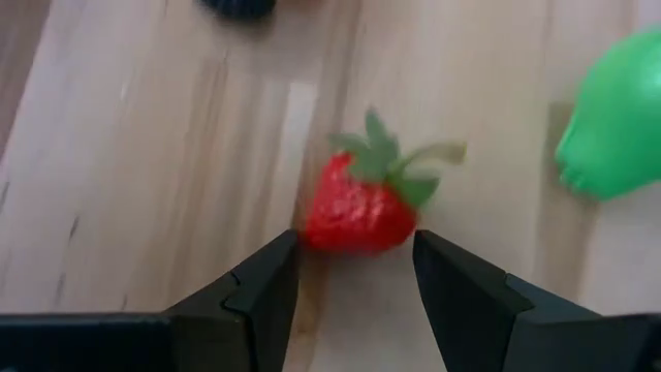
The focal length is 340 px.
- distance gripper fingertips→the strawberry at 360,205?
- 19 mm
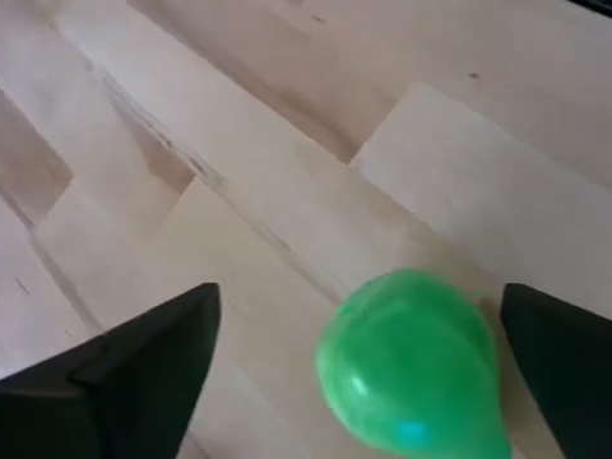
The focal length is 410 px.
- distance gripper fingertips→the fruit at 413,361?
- 20 mm
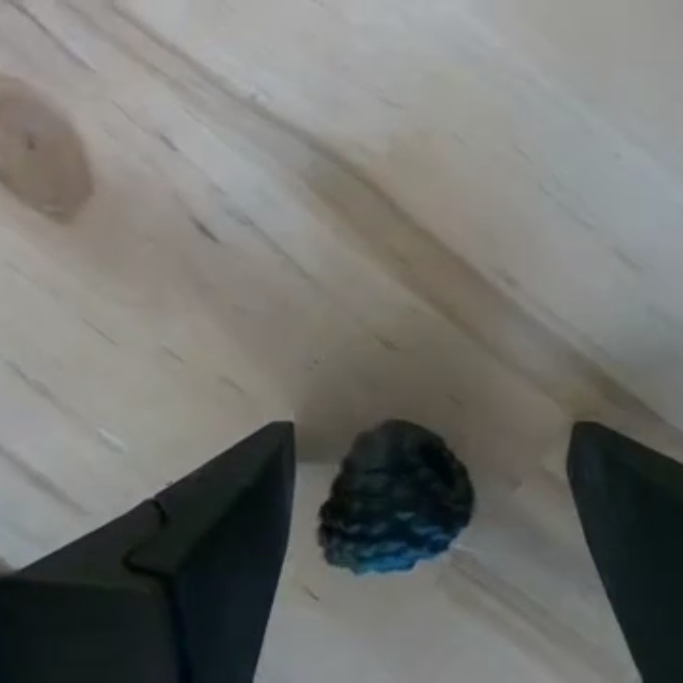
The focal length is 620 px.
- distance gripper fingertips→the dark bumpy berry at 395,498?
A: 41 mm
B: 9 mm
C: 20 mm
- C
